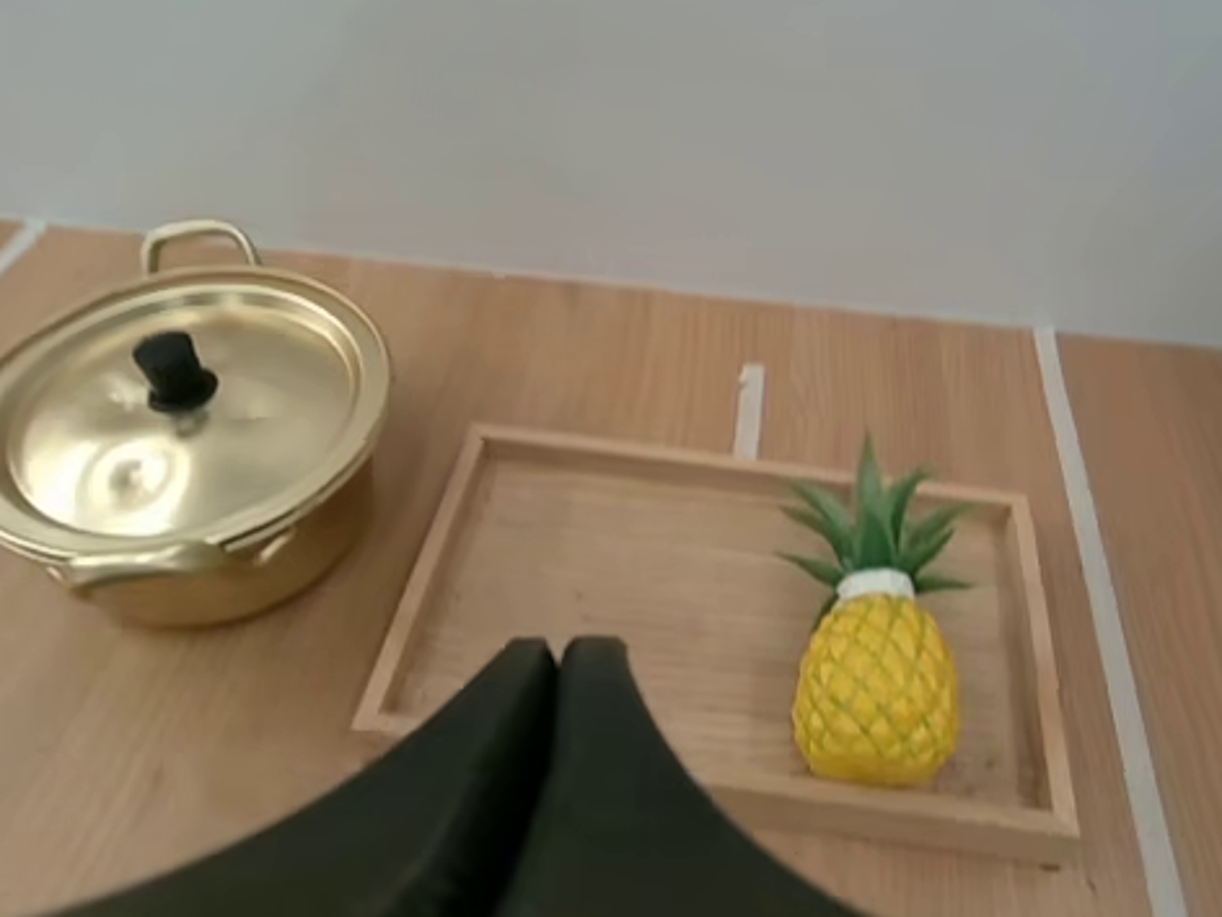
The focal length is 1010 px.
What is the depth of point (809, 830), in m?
0.362
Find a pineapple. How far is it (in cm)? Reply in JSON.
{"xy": [873, 711], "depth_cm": 33.2}
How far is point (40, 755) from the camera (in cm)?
37.5
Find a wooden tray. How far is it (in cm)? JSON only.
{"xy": [563, 534], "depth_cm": 44.8}
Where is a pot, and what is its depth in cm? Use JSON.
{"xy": [166, 449], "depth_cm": 38.9}
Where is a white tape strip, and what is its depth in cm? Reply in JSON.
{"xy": [1140, 760], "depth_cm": 38.8}
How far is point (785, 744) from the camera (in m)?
0.380
